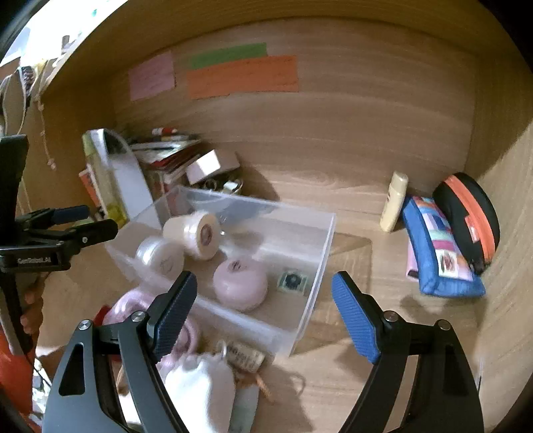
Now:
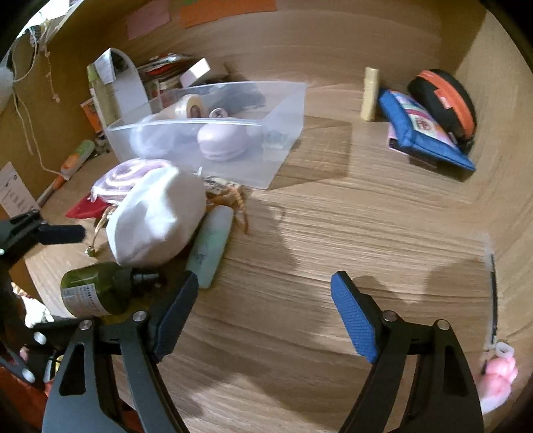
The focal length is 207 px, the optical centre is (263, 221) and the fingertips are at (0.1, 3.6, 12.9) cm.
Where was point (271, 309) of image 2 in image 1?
out of view
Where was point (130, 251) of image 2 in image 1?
out of view
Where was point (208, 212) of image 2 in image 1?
[236, 393]
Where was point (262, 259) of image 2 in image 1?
[285, 426]
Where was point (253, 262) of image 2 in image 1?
[277, 428]
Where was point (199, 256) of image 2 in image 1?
[234, 429]
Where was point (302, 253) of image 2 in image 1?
[320, 420]
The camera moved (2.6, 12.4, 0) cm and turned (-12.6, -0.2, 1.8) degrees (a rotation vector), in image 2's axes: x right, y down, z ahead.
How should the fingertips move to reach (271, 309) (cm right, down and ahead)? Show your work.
Same point in image 1: out of view, so can't triangulate
Estimated depth ≈ 12.5 cm
Right of the camera ≈ 0.5 cm
Down from the camera ≈ 5.7 cm
Offset = (right, down, depth) − fingertips = (0.5, 5.7, 12.5) − (0.1, 3.6, 12.9) = (0.4, 2.1, -0.4) cm
Between the fingers? no
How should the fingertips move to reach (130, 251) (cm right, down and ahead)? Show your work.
Same point in image 1: out of view, so can't triangulate
Estimated depth ≈ 11.2 cm
Right of the camera ≈ -8.6 cm
Down from the camera ≈ 1.9 cm
Offset = (right, down, depth) − fingertips = (-8.6, 1.9, 11.2) − (0.1, 3.6, 12.9) = (-8.7, -1.7, -1.7) cm
Between the fingers? no
